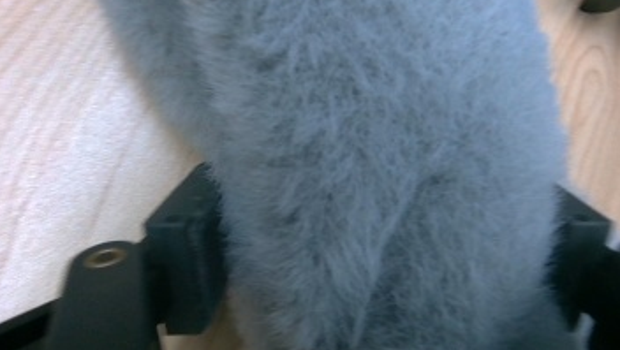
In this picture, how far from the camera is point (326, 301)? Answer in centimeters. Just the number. 6.8
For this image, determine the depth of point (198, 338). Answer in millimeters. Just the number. 96
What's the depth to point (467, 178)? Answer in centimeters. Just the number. 7.2
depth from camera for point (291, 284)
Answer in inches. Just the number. 2.8
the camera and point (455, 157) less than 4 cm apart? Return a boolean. false
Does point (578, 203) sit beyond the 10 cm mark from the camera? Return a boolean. false
